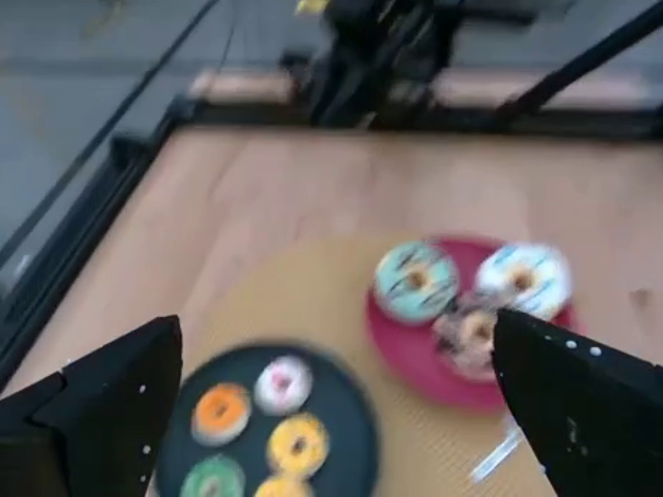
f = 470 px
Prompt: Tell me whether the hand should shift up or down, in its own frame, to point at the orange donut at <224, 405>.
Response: down

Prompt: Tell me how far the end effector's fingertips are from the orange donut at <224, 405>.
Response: 346 millimeters

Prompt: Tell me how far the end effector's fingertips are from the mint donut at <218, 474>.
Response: 332 millimeters

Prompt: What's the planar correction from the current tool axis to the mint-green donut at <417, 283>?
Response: right by 117 millimeters, then down by 145 millimeters

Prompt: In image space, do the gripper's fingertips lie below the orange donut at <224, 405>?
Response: no

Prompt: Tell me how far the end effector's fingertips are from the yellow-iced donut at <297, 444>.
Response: 324 millimeters

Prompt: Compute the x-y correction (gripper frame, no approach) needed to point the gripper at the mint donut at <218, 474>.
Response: left by 71 millimeters, then down by 256 millimeters

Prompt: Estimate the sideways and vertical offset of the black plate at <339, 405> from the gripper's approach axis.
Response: right by 34 millimeters, then down by 231 millimeters

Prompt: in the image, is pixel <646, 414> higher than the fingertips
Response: no

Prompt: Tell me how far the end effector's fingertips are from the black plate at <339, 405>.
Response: 344 millimeters

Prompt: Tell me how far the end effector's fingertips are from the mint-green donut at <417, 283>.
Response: 383 millimeters

